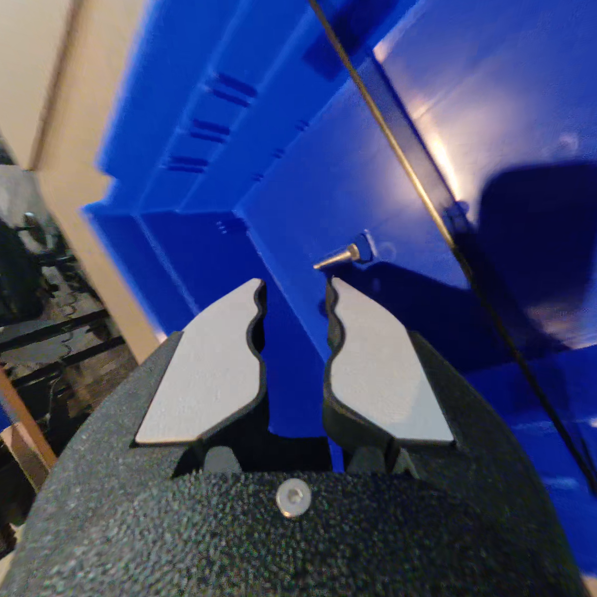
Determine whether the spot at pixel [192, 212] or the spot at pixel [40, 452] is closer to the camera.
the spot at pixel [192, 212]
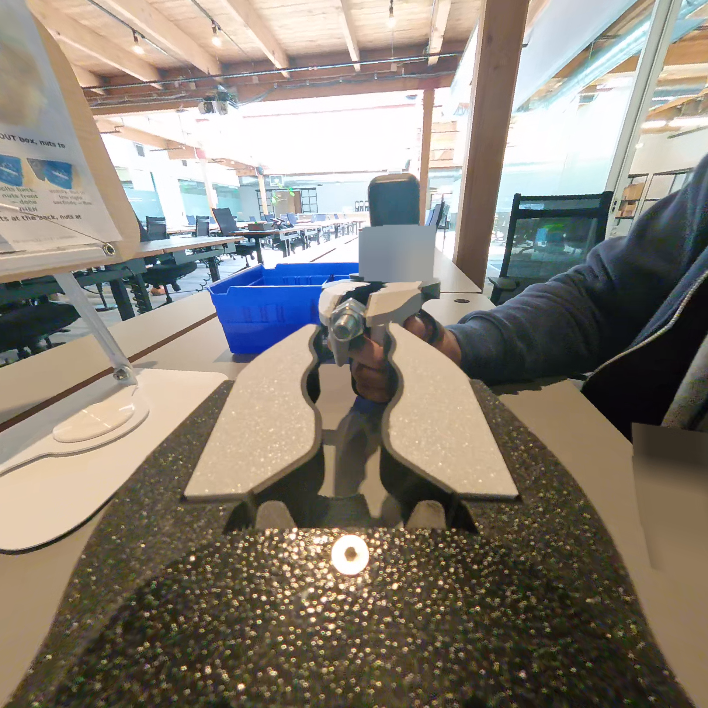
Determine whether the spot at pixel [687, 239] or the spot at pixel [171, 278] is closer to the camera.
the spot at pixel [687, 239]
